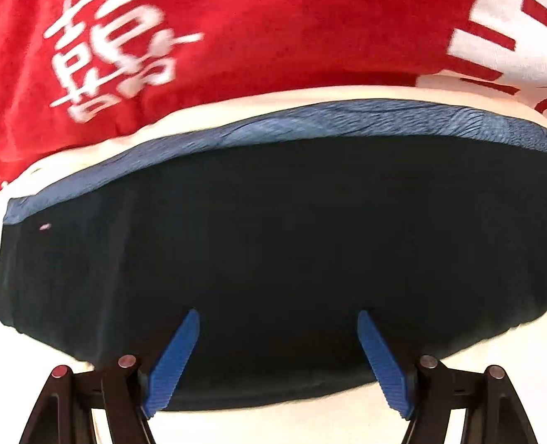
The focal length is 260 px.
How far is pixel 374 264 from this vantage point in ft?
0.47

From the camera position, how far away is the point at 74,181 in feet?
0.70

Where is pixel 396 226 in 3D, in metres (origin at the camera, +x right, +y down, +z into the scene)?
(0.077, 0.002, 0.148)

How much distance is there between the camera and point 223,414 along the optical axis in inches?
5.33

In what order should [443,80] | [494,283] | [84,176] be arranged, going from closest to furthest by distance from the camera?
[494,283] < [443,80] < [84,176]

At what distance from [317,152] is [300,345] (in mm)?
129

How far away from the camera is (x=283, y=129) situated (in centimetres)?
18.6

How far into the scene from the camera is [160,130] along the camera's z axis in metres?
0.23

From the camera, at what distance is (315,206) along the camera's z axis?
0.16 meters

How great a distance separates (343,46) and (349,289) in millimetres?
174

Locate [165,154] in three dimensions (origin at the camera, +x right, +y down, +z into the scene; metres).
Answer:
(-0.092, -0.058, 0.200)

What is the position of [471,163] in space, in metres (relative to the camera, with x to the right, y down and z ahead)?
(0.150, -0.048, 0.150)

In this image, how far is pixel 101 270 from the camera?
0.615ft

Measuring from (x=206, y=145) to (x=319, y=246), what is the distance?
120 mm

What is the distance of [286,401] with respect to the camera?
0.13 meters

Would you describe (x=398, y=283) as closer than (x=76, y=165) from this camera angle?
Yes

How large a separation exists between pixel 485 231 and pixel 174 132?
0.898 feet

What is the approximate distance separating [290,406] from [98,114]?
318mm

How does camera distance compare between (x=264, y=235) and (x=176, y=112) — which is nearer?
(x=264, y=235)

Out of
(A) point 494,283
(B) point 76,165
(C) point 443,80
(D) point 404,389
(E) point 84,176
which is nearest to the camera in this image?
(D) point 404,389

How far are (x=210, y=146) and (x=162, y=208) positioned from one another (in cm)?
6.2

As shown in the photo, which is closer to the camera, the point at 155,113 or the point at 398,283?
the point at 398,283

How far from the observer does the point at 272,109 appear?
198 millimetres
